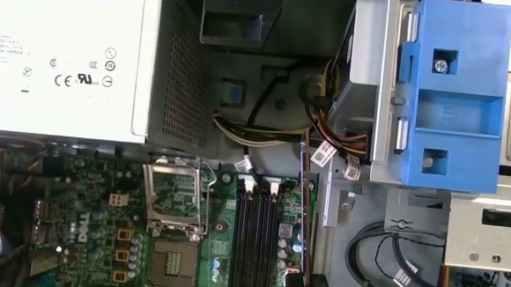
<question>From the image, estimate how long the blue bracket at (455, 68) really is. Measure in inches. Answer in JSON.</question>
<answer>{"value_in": 3.2}</answer>
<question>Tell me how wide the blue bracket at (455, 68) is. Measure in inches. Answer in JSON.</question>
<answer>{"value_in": 1.7}</answer>
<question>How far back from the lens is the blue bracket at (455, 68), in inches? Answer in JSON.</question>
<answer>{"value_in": 5.9}</answer>
